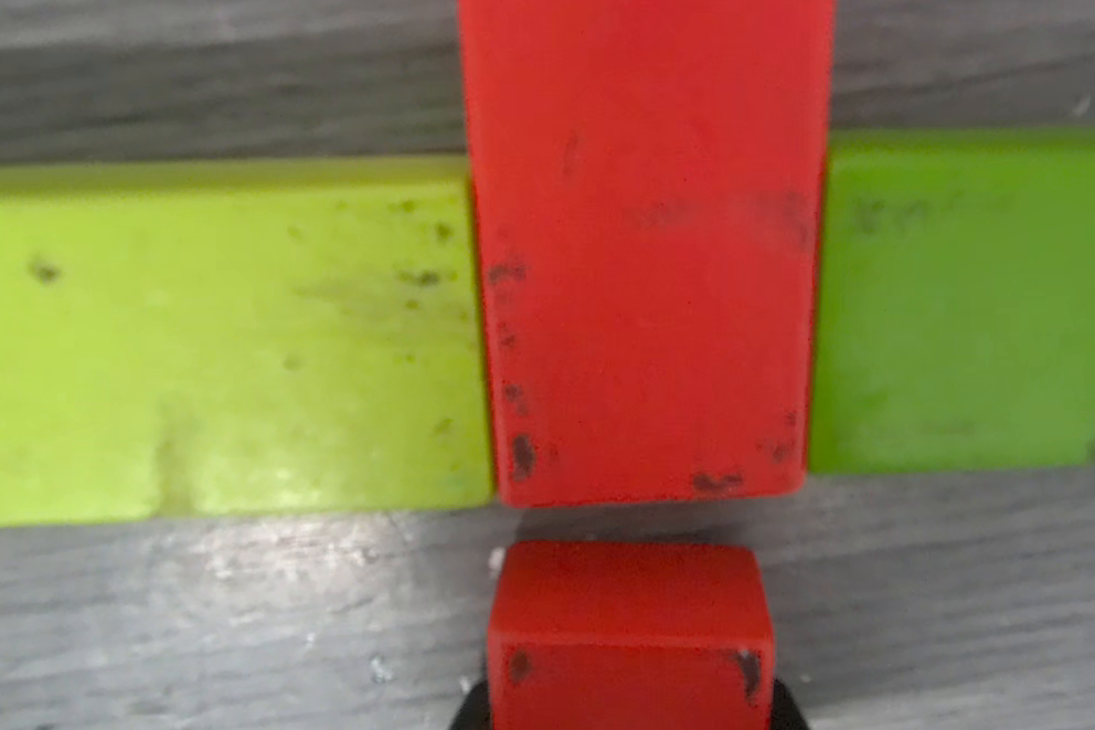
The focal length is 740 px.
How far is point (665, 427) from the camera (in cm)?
6.7
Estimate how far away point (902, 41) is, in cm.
7.2
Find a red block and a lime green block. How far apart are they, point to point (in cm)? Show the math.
Red block: at (620, 372), depth ≈ 6.5 cm
Lime green block: at (156, 339), depth ≈ 6.6 cm
Gap across the image ≈ 4.1 cm
Depth gap = 6.6 − 6.5 = 0.1 cm
Distance = √(gap across the image² + depth gap²) = √(4.1² + 0.1²) = 4.1 cm
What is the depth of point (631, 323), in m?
0.064
